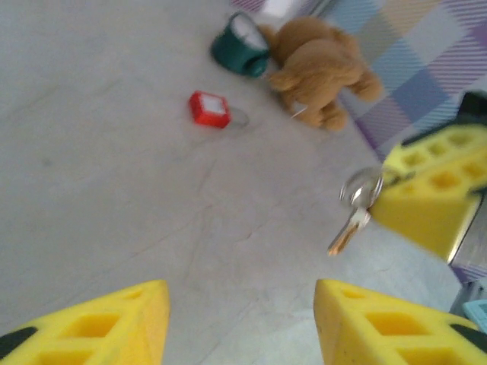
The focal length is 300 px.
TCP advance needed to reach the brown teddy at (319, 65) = 17 inches.
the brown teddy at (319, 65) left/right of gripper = Right.
